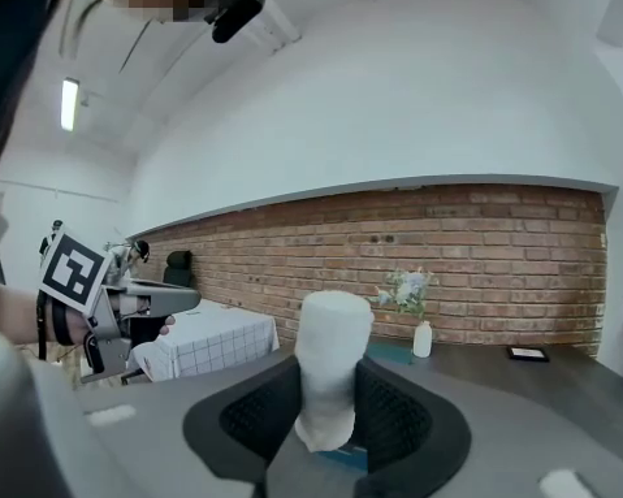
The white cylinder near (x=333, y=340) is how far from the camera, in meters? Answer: around 0.087 meters
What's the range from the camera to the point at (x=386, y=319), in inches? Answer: around 30.8 inches
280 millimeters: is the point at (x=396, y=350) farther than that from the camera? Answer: yes
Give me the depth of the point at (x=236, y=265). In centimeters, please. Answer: around 130.0 centimeters
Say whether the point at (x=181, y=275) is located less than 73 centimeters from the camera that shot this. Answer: no
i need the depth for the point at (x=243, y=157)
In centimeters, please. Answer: around 116.5 centimeters
